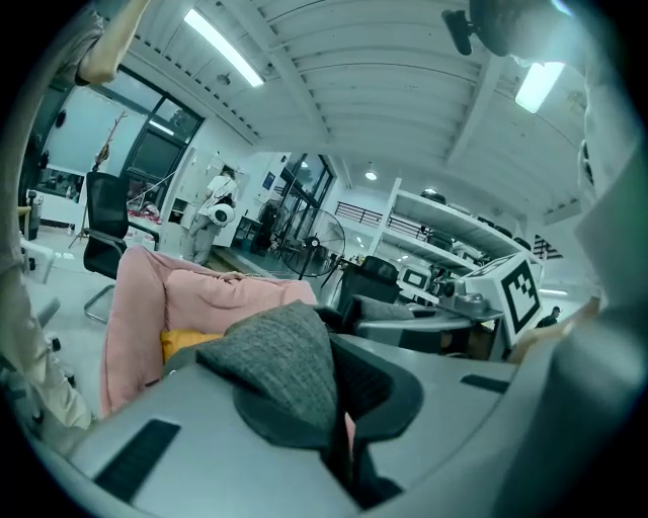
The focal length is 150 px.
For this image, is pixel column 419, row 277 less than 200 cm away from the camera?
yes
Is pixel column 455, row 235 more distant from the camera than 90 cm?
yes
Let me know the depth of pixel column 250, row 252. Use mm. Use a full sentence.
From where the picture was taken, pixel column 250, row 252 is about 3658 mm away.
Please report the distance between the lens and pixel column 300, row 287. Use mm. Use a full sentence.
In camera coordinates, pixel column 300, row 287 has a depth of 627 mm.
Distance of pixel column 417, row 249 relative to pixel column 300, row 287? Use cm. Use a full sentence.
Measured in 3D, the distance from pixel column 300, row 287 to pixel column 417, row 249 is 140.4 cm.
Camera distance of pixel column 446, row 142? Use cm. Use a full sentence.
Looking through the camera, pixel column 446, row 142 is about 136.6 cm away.
